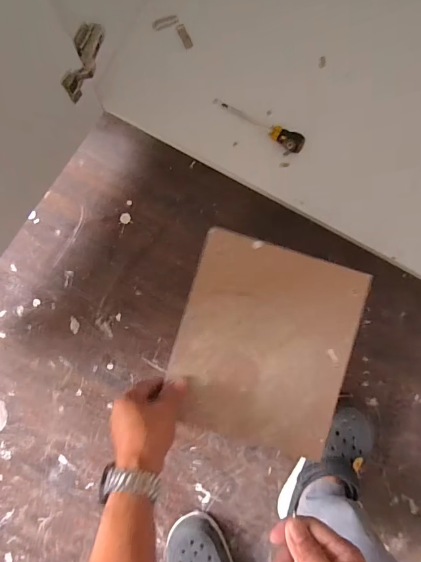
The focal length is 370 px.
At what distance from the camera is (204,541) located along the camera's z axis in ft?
2.175

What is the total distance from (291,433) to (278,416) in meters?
0.027

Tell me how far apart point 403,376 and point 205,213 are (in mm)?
510

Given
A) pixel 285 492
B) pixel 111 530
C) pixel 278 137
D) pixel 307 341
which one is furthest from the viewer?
pixel 285 492

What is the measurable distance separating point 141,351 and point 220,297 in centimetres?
29.9

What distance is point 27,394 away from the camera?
0.699 metres

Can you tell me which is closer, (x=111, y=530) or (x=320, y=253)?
(x=111, y=530)

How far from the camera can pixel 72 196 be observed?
0.728 metres

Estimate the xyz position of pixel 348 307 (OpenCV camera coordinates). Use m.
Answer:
(0.183, 0.035, 0.491)

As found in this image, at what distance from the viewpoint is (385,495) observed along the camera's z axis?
0.723 metres

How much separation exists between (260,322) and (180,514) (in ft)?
1.503

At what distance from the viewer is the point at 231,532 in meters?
0.701

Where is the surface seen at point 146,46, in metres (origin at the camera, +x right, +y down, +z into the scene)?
(-0.114, -0.417, 0.659)

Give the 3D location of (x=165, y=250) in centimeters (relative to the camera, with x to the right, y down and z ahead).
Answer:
(-8.9, -6.1, 73.4)

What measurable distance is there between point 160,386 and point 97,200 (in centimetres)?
41.7

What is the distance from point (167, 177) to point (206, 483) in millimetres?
599

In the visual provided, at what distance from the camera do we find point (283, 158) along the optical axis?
0.663 meters

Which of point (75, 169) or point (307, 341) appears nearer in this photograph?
point (307, 341)

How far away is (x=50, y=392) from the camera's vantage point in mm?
700

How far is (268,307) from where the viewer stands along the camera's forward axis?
48.4 cm

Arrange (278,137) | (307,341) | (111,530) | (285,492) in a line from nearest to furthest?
(111,530)
(307,341)
(278,137)
(285,492)

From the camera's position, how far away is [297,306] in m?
0.481

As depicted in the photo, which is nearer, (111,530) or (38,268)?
(111,530)
